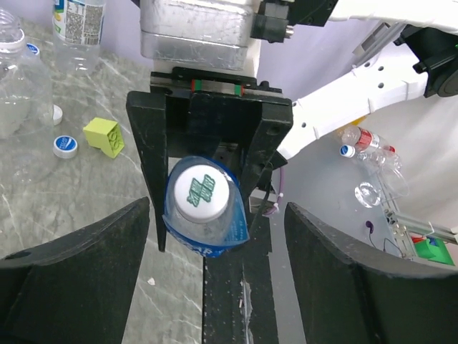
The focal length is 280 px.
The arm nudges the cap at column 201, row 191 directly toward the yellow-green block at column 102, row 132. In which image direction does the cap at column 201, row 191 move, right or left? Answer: Left
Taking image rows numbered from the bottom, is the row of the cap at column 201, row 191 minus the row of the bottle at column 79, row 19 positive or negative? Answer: Negative
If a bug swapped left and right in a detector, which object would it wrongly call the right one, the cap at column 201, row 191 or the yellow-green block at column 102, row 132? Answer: The yellow-green block
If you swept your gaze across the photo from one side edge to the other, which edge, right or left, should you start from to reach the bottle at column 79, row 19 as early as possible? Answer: Left
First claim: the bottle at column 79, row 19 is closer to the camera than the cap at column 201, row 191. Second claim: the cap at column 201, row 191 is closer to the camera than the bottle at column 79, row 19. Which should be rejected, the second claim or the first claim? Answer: The first claim
